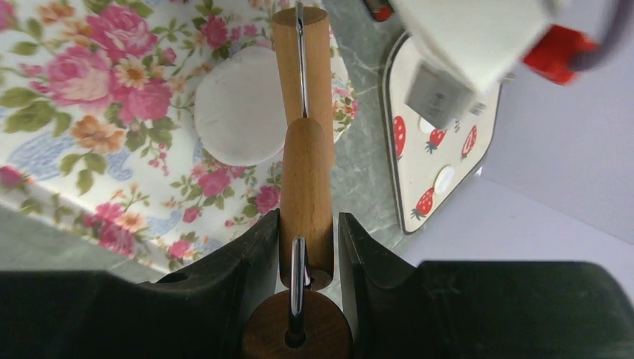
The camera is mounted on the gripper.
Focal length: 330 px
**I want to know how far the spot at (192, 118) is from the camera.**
21.7cm

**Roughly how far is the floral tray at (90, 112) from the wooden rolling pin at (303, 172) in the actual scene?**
12.6cm

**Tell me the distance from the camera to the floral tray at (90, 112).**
17.5cm

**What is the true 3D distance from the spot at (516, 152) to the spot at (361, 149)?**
43.2cm

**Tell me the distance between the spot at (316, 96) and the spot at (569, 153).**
57.2cm

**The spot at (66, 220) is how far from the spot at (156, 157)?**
6.0cm

